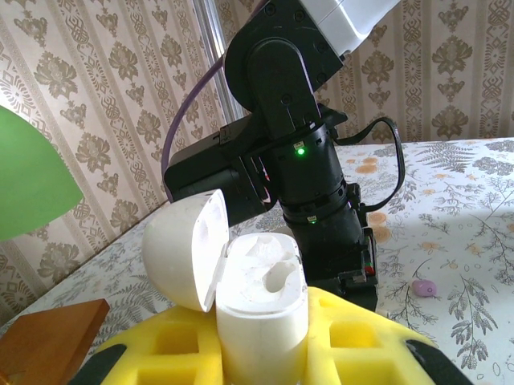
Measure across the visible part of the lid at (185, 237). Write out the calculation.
True span ≈ 2.7 cm
Edge pixels: (177, 304), (191, 196)
Span in the image = √((191 - 177)² + (304 - 196)²) = 109 px
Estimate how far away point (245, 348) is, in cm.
6.1
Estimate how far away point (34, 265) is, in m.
0.481
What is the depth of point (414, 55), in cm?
64.3
